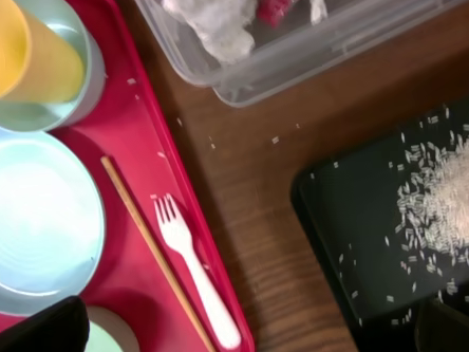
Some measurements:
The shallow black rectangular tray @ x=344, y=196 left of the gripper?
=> no
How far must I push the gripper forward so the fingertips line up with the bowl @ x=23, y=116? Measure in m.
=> Looks like 0.212 meters.
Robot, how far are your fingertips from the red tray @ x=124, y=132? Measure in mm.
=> My estimate: 269 millimeters.
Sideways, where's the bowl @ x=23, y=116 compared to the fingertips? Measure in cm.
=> Maybe 19.3 centimeters to the left.
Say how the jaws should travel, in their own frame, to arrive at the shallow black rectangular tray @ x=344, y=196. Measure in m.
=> You'd move 0.082 meters to the right, 0.062 meters down and 0.203 meters forward.
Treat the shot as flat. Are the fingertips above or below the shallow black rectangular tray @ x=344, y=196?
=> The fingertips appear below the shallow black rectangular tray @ x=344, y=196 in the shot.
